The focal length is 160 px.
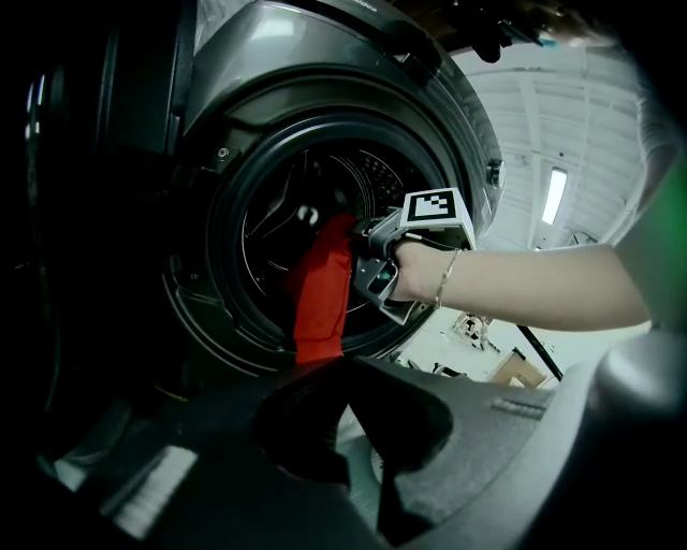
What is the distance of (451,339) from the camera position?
249.6cm

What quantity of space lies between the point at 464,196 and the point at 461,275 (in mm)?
190

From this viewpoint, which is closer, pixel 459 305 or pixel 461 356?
pixel 459 305

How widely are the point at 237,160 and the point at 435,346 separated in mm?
2517

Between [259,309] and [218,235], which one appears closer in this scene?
[218,235]

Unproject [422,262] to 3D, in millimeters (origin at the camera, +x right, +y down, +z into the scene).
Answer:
(80, -14, 161)

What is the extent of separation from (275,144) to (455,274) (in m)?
0.207

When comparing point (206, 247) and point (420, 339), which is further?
point (420, 339)

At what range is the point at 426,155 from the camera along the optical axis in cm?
17.4

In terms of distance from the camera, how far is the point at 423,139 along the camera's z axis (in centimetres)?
15.9

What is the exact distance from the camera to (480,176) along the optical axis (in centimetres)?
20.8

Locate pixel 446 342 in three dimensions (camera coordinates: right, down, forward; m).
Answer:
(1.622, 1.070, 2.275)

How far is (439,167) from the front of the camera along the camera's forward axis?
0.188m

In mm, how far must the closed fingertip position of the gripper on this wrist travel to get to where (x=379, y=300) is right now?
73

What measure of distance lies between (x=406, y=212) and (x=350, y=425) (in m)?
0.587

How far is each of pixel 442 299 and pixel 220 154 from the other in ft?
0.815

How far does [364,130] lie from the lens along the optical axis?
0.135 metres

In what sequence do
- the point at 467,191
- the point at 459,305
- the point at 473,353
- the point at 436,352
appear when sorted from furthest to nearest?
the point at 473,353 > the point at 436,352 > the point at 467,191 > the point at 459,305

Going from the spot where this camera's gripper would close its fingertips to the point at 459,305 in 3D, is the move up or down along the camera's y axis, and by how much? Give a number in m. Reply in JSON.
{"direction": "up", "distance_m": 0.025}

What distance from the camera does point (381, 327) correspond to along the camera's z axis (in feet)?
1.053

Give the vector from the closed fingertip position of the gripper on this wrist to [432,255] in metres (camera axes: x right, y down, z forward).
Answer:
(0.083, -0.076, 0.048)

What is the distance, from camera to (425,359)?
5.071 feet

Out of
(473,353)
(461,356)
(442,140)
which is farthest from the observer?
(473,353)

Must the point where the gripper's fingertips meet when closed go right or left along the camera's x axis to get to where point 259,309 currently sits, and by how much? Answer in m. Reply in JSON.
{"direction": "left", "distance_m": 0.124}

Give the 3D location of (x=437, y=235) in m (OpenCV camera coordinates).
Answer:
(0.100, -0.044, 0.161)

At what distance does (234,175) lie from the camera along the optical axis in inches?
4.63

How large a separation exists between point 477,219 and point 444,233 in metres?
0.193
